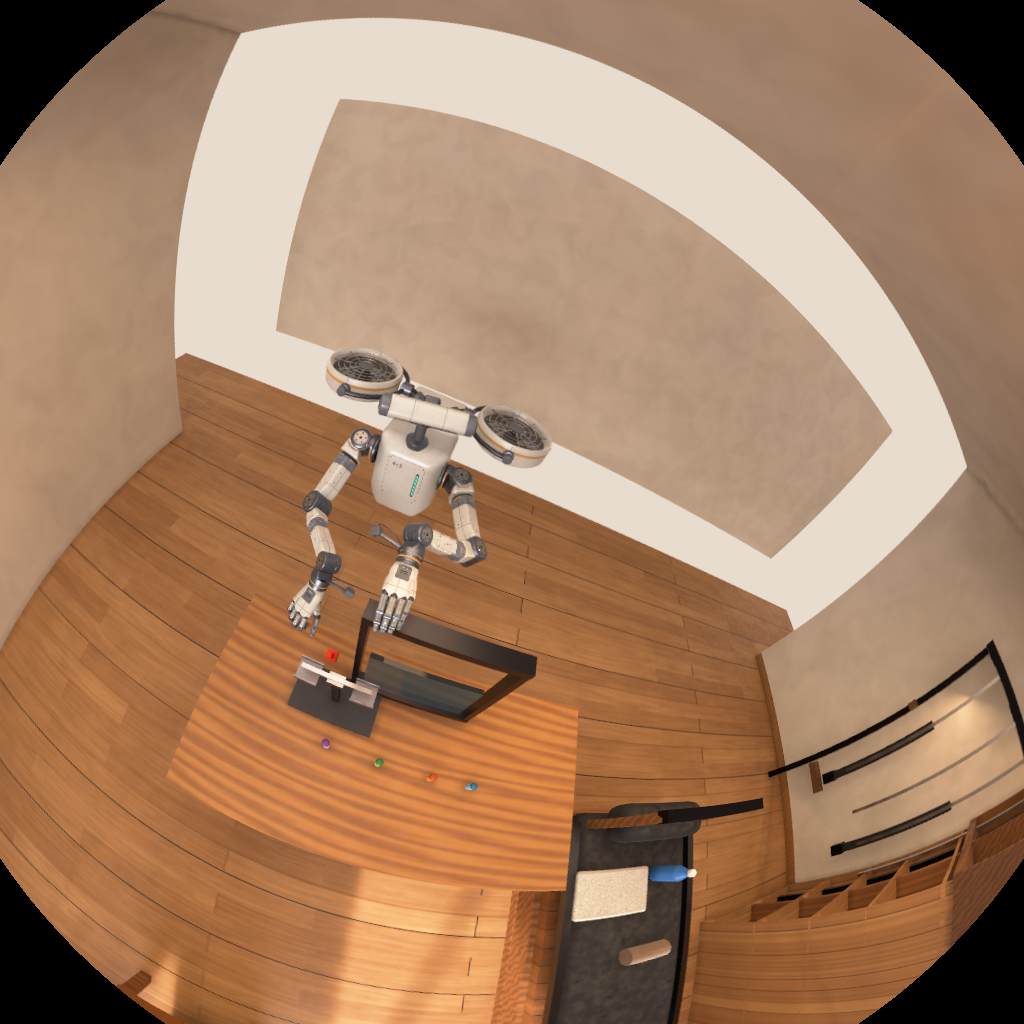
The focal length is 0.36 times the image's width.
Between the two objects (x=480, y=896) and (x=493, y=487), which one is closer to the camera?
(x=480, y=896)

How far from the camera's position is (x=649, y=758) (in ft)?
7.19

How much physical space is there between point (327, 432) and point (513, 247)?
2649mm

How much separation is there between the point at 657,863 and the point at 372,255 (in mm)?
5511

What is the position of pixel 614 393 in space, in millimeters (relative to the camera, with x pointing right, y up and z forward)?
(1217, 1408, 4164)

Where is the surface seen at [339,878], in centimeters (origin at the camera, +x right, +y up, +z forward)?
(-83.6, -177.6, 103.2)

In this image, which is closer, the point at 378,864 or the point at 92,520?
the point at 378,864

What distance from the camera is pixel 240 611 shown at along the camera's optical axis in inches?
69.38

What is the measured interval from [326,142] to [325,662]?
16.530 feet

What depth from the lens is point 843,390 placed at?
3.45 metres

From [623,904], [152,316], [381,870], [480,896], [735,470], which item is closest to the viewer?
[381,870]

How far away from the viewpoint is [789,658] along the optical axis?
302.3 cm

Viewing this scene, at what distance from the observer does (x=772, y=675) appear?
313.6 cm

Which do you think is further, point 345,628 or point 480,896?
point 345,628

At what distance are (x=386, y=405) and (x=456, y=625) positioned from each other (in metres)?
1.75

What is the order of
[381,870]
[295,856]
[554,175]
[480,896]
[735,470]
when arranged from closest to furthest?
1. [381,870]
2. [295,856]
3. [480,896]
4. [554,175]
5. [735,470]

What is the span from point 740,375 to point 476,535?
421.9 cm

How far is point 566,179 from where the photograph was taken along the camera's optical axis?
263.7 cm

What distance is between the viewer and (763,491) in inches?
185.65

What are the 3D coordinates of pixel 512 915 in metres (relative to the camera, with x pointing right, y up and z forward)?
(0.002, -1.951, 1.036)

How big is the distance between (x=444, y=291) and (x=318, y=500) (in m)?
3.47

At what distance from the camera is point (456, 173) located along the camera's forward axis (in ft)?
8.77

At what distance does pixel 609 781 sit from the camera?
1972mm
